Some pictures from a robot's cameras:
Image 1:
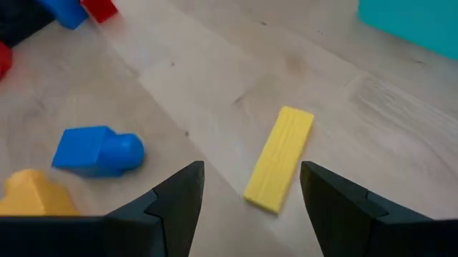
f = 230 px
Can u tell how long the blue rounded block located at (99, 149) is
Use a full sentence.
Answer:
From one end to the other, the blue rounded block located at (99, 149) is roughly 2.5 in.
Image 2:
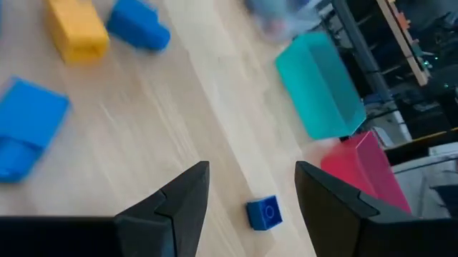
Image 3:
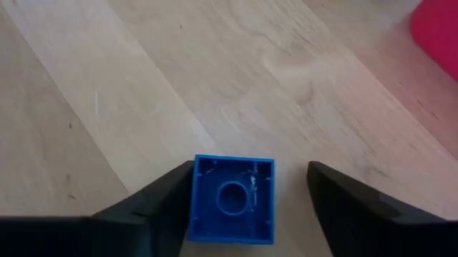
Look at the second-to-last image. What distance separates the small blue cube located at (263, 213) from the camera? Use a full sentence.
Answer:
Along the camera's viewing axis, the small blue cube located at (263, 213) is 10.0 in out.
